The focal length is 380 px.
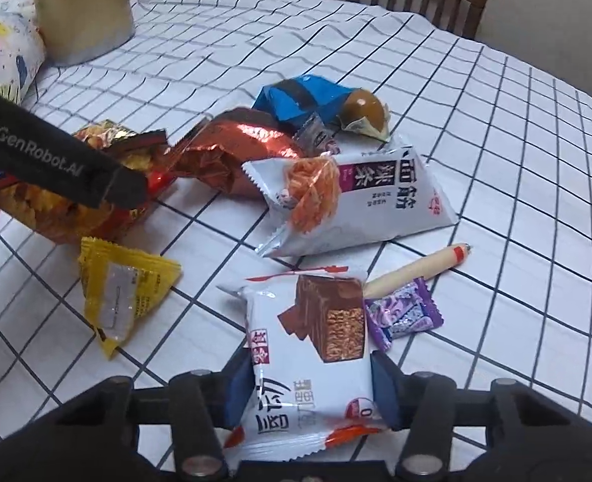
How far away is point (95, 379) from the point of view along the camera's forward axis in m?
0.170

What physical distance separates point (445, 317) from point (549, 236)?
119mm

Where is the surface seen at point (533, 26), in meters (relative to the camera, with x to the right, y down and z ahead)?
(0.683, -0.654, 0.810)

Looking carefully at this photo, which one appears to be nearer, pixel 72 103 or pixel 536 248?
pixel 536 248

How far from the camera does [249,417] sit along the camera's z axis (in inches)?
4.48

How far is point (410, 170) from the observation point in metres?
0.205

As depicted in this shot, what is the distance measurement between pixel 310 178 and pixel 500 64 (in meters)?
0.404

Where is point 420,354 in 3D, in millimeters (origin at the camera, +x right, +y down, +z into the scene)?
(64, 58, 180)

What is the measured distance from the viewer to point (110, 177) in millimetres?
133

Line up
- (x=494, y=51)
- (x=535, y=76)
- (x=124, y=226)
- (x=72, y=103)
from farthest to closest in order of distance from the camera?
(x=494, y=51) > (x=535, y=76) > (x=72, y=103) > (x=124, y=226)

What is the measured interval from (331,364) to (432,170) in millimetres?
197

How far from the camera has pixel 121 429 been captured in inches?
2.46

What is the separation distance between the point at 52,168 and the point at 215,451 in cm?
11.4

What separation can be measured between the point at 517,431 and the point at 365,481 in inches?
1.33

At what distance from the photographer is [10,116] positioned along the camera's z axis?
9.6 centimetres

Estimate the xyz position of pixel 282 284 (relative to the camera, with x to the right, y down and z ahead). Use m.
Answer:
(-0.005, 0.016, 0.137)

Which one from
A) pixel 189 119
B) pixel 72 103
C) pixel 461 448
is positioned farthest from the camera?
pixel 72 103

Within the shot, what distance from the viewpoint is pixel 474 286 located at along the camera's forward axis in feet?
0.670

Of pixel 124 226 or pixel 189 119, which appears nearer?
pixel 124 226

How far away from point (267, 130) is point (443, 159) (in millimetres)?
143

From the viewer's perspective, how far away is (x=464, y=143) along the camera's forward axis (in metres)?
0.290

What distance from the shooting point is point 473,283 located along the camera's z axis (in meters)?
0.206

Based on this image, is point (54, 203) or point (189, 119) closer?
point (54, 203)
